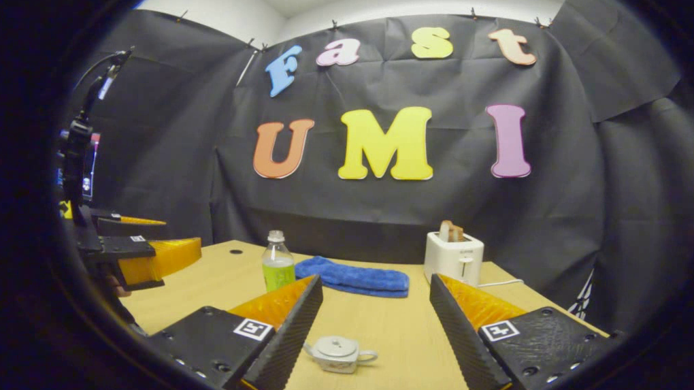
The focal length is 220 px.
* **relative depth the point at (328, 100) wrt the point at (263, 307):** 76.6 cm
* **deeper object, the point at (419, 327) vs the point at (322, 24):** The point at (322, 24)
* **the point at (224, 209) depth:** 101.0 cm
* **the point at (292, 229) z distance from camera:** 86.3 cm
* **measured depth of the point at (279, 77):** 101.0 cm
